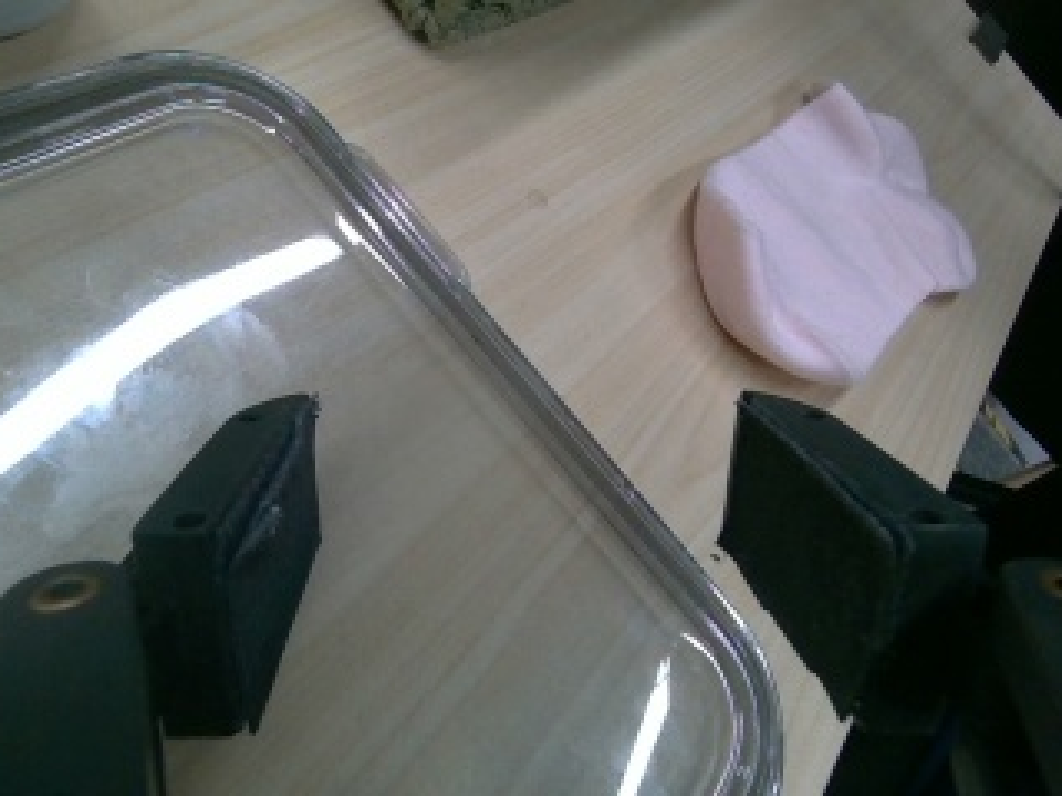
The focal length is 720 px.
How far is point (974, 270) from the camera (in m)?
0.275
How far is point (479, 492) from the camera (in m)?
0.151
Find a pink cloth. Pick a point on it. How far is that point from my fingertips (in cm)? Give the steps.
Where the fingertips would meet: at (517, 445), depth ≈ 11.4 cm
Pink cloth: at (828, 243), depth ≈ 24.1 cm
Forward = object depth - fingertip depth = 24.1 - 11.4 = 12.7 cm
Right of the fingertips ≈ 11.5 cm
Down from the fingertips ≈ -5.9 cm
Distance = √(forward² + right² + down²) = √(12.7² + 11.5² + (-5.9)²) = 18.1 cm
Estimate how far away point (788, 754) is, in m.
0.164
